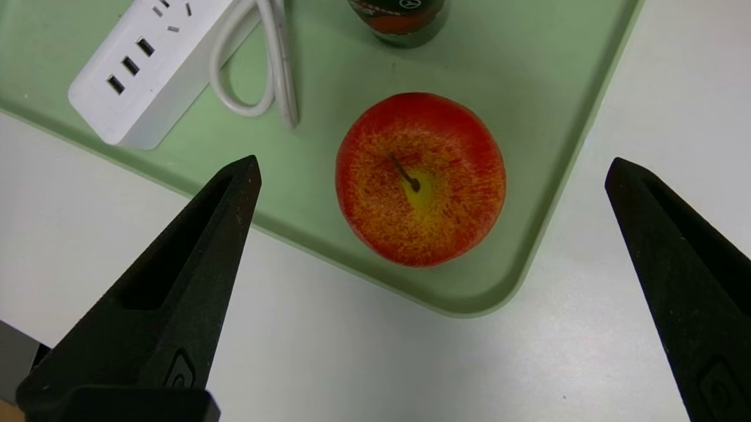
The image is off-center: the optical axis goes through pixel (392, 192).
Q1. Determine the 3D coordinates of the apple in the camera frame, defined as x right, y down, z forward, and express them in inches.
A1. 0.5, -0.2, 7.6

